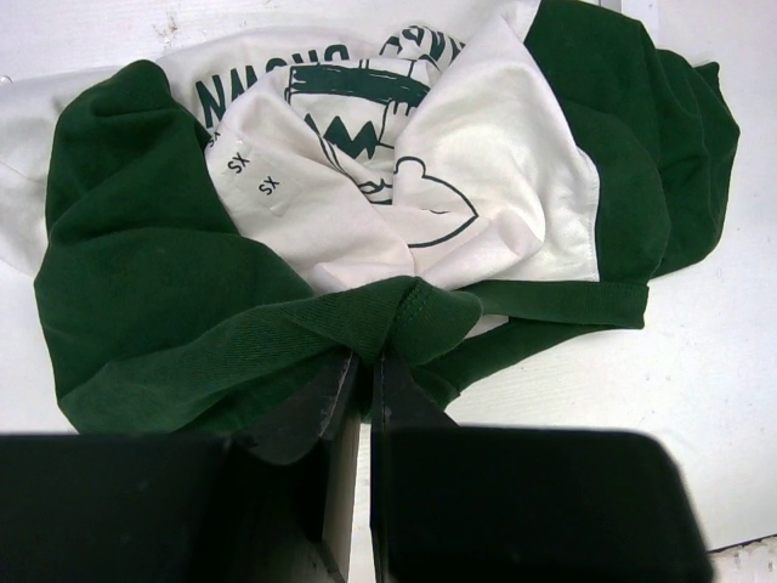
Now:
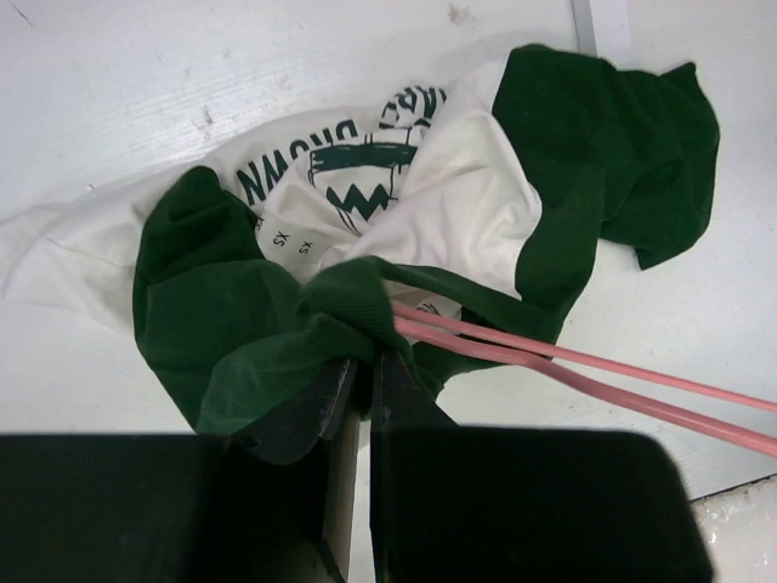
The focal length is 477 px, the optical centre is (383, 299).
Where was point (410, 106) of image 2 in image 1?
[416, 38]
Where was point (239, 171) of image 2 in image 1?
[199, 83]
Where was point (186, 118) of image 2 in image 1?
[145, 21]
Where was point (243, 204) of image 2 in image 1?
[196, 120]
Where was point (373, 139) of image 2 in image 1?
[369, 65]
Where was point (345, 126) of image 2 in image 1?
[336, 51]
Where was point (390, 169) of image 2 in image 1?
[384, 105]
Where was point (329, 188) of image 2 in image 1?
[308, 116]
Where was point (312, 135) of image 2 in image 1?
[295, 55]
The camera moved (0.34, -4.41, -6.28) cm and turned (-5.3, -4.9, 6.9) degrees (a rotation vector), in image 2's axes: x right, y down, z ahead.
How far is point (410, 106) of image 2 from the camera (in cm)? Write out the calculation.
Match in image 1: (416, 38)
Lens distortion: small
Corrected for the turn = (416, 38) rotated by (5.3, 4.9, -6.9) degrees = (424, -29)
Disparity in y = -29 − 106 = -135 px
Pixels from centre = -29 − 299 = -328 px
Depth = (focal length × move down − pixels from centre × move ahead) / disparity = (477 × (-4.41) − (-328) × (-6.28)) / (-135) = (-2103.57 − 2059.84) / (-135) = -4163.41 / (-135) = 30.8 cm
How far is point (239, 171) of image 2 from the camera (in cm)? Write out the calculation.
Match in image 1: (199, 83)
Lens distortion: small
Corrected for the turn = (199, 83) rotated by (5.3, 4.9, -6.9) degrees = (210, 57)
Disparity in y = 57 − 171 = -114 px
Pixels from centre = 57 − 299 = -242 px
Depth = (focal length × move down − pixels from centre × move ahead) / disparity = (477 × (-4.41) − (-242) × (-6.28)) / (-114) = (-2103.57 − 1519.76) / (-114) = -3623.33 / (-114) = 31.8 cm
